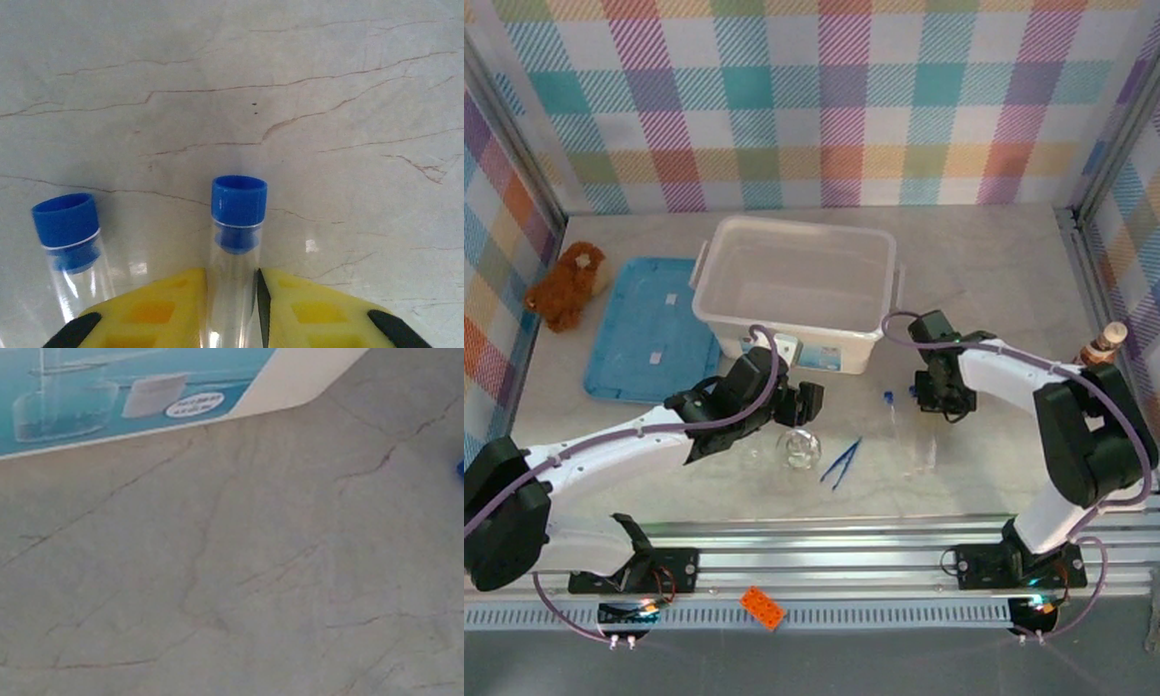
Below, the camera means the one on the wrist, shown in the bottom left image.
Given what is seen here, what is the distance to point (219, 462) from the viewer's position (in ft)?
0.773

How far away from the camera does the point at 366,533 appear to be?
242mm

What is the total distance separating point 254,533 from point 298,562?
17mm

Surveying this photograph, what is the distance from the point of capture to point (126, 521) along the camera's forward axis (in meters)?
0.220

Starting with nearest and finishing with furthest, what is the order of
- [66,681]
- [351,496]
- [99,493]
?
[66,681]
[99,493]
[351,496]

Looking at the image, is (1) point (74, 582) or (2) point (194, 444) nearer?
(1) point (74, 582)

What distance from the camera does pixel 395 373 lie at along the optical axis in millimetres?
267

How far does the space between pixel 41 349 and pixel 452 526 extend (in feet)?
0.549

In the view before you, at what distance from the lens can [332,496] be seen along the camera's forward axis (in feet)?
0.797

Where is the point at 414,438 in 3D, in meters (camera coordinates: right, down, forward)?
(0.068, -0.032, 0.260)

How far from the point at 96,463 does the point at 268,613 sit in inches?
2.93

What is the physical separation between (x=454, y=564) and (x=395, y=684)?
0.162ft

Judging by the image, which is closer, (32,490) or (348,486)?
(32,490)

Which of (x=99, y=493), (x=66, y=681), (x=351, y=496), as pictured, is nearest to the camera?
(x=66, y=681)

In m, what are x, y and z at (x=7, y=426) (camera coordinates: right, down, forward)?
(-0.060, -0.025, 0.179)

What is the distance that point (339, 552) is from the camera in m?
0.237

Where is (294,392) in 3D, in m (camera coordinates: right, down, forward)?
(0.020, -0.043, 0.225)

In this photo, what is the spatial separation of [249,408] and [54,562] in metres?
0.080

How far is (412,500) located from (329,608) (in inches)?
2.11

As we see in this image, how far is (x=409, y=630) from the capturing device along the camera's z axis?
0.235m

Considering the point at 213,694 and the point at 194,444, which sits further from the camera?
the point at 194,444

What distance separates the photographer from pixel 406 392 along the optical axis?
266 mm

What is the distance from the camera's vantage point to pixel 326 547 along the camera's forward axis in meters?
0.236
